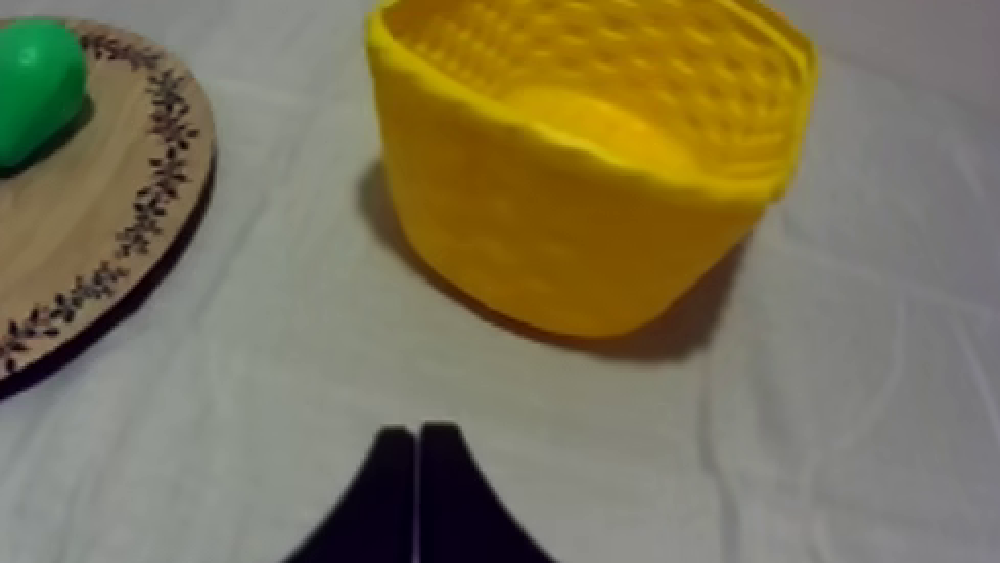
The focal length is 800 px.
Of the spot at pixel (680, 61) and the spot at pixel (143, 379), the spot at pixel (680, 61) is higher.
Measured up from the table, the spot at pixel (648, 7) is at 7 cm.
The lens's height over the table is 26 cm.
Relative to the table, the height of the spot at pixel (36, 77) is 5 cm.
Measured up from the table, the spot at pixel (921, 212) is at 0 cm.
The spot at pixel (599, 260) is 6 cm above the table.
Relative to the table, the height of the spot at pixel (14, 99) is 4 cm.
